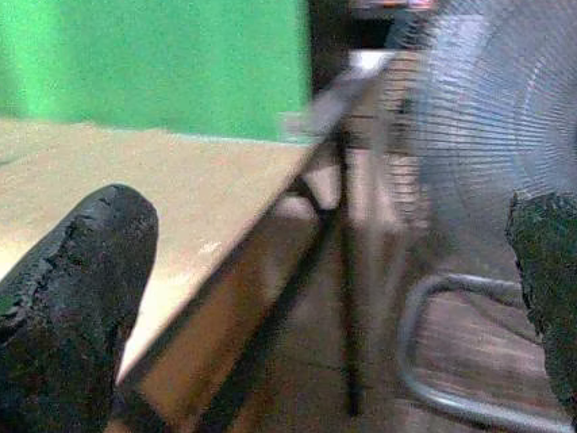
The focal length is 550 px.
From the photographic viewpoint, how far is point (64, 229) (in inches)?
3.11

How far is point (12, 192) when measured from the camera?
0.422 m

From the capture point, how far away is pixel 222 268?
1.083ft

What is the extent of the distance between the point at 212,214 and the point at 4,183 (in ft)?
0.627

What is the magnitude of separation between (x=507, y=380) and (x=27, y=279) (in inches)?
20.28

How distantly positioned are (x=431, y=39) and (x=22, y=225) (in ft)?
1.120

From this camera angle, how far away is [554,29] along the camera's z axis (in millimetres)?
371

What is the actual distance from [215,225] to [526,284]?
10.88 inches

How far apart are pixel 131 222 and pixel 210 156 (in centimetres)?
36.3

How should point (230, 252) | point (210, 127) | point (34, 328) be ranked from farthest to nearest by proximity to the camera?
point (210, 127) → point (230, 252) → point (34, 328)

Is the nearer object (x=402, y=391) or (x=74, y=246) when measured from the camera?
(x=74, y=246)

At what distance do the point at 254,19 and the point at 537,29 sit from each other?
21.3 cm

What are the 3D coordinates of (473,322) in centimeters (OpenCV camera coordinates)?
(19.1, 10.9, 57.2)

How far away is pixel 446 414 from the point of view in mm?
490

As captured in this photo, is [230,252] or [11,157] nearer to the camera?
[230,252]

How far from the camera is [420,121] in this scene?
0.456 metres

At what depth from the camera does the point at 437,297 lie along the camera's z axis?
0.603 metres

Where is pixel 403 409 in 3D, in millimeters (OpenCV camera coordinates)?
(103, 172, 504)

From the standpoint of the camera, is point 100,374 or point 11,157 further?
point 11,157

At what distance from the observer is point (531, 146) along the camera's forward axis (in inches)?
15.77

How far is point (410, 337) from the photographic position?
545 millimetres

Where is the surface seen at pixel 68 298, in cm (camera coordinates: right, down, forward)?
(-2.8, 1.0, 7.0)

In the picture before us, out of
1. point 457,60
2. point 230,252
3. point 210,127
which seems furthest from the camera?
point 210,127
